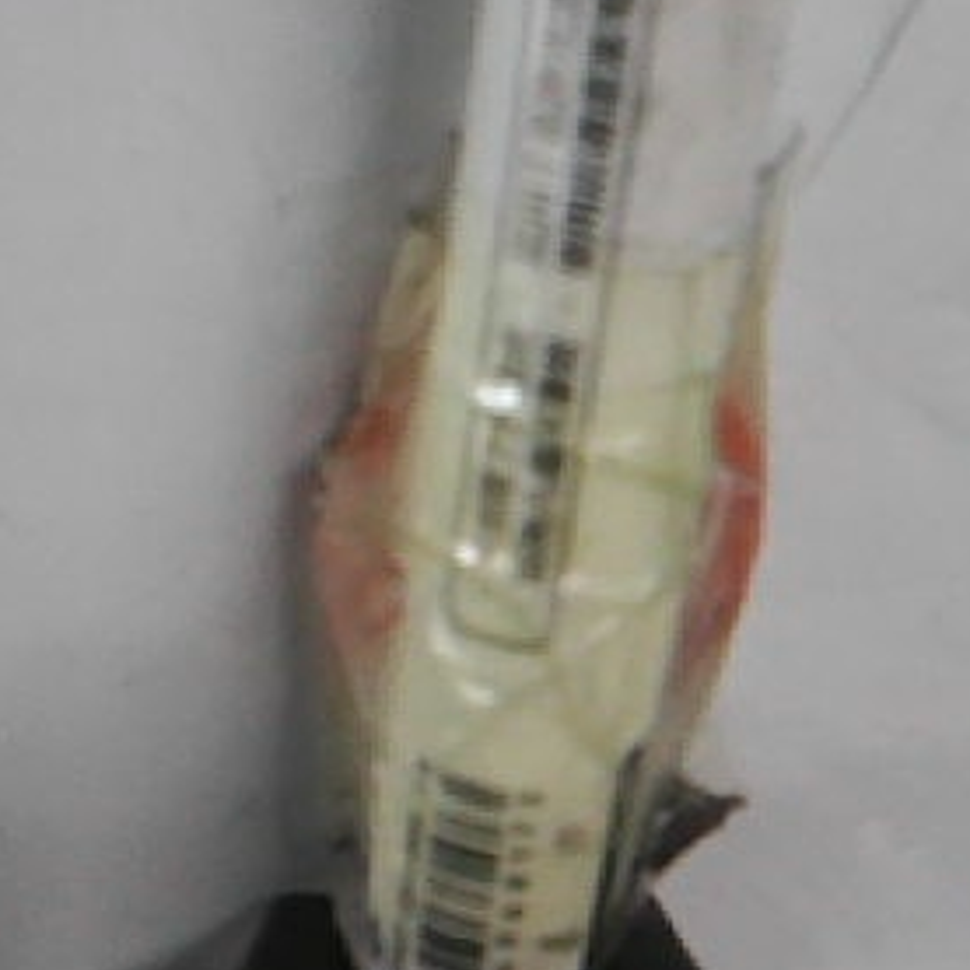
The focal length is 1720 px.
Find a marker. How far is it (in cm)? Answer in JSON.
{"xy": [541, 513], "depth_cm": 9.5}
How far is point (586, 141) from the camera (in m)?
0.089
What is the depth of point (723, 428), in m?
0.101
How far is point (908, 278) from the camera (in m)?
0.120
